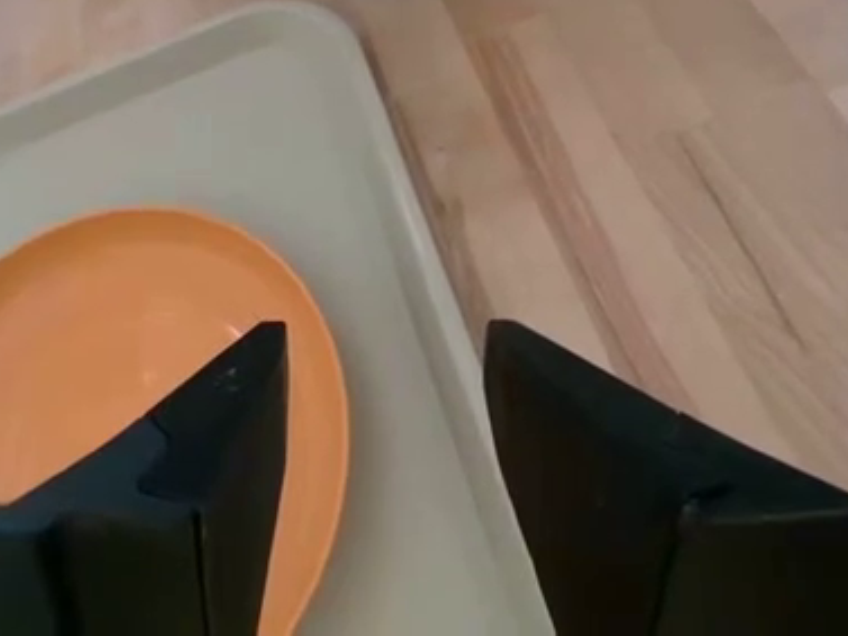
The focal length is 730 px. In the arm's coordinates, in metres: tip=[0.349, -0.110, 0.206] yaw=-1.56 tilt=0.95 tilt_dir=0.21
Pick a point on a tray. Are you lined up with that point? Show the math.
Tray: pixel (232, 126)
Going straight down, the gripper lands at: (501, 574)
Offset right in the image ≈ -0.126 m
Offset up in the image ≈ 0.250 m
Image right, in the arm's axes = (cos(yaw), sin(yaw)) = (cos(-1.56), sin(-1.56)) = (0.011, -1.000)
Image up, in the arm's axes = (-sin(yaw), cos(yaw)) = (1.000, 0.011)
Move = offset right × image right + offset up × image up = -0.126 × (0.011, -1.000) + 0.250 × (1.000, 0.011) = (0.249, 0.129) m
Goal = tip + move = (0.349, -0.110) + (0.249, 0.129) = (0.598, 0.019) m
Length of the move = √(0.249² + 0.129²) = 0.280 m
Lined up (within 0.02 m)? 0.280 ≥ 0.02, so no
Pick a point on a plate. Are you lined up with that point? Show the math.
Plate: pixel (106, 309)
Going straight down, the gripper lands at: (501, 574)
Offset right in the image ≈ -0.189 m
Offset up in the image ≈ 0.136 m
Image right, in the arm's axes = (cos(yaw), sin(yaw)) = (cos(-1.56), sin(-1.56)) = (0.011, -1.000)
Image up, in the arm's axes = (-sin(yaw), cos(yaw)) = (1.000, 0.011)
Move = offset right × image right + offset up × image up = -0.189 × (0.011, -1.000) + 0.136 × (1.000, 0.011) = (0.134, 0.190) m
Goal = tip + move = (0.349, -0.110) + (0.134, 0.190) = (0.483, 0.080) m
Length of the move = √(0.134² + 0.190²) = 0.232 m
Lined up (within 0.02 m)? 0.232 ≥ 0.02, so no
